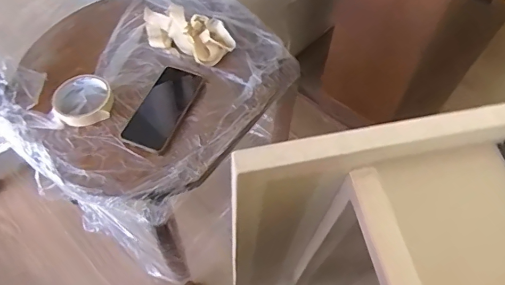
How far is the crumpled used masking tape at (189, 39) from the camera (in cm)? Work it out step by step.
Endpoints: (143, 15), (235, 48)
Physical size ≈ 17.0 cm
Apparent size = √((235 - 143)² + (48 - 15)²) = 98 px
Focal length ≈ 430 px
Depth = focal length · physical size / apparent size = 430 · 17.0 / 98 = 74.6 cm
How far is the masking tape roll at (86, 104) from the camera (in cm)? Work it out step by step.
Endpoints: (51, 100), (113, 100)
Physical size ≈ 10.0 cm
Apparent size = 113 - 51 = 62 px
Depth = focal length · physical size / apparent size = 430 · 10.0 / 62 = 69.4 cm
